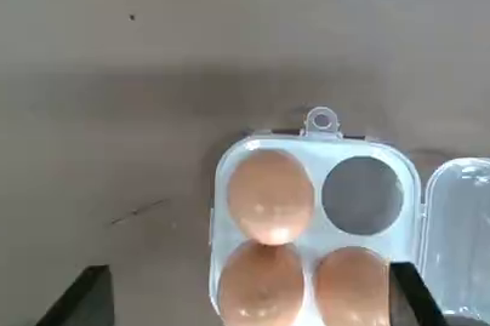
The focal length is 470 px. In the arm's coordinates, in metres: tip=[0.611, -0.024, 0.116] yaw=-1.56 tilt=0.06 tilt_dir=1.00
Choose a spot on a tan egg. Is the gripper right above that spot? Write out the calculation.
Tan egg: pixel (269, 186)
Spot straight below the gripper: (268, 212)
Error right in the image ≈ 0.000 m
Error up in the image ≈ 0.010 m
Image right, in the arm's axes = (cos(yaw), sin(yaw)) = (cos(-1.56), sin(-1.56)) = (0.011, -1.000)
Image up, in the arm's axes = (-sin(yaw), cos(yaw)) = (1.000, 0.011)
Move = error right × image right + error up × image up = 0.000 × (0.011, -1.000) + 0.010 × (1.000, 0.011) = (0.010, 0.000) m
New position = tip + move = (0.611, -0.024) + (0.010, 0.000) = (0.621, -0.024) m
Distance to move = √(0.010² + 0.000²) = 0.010 m
Lined up (within 0.02 m)? 0.010 < 0.02, so yes
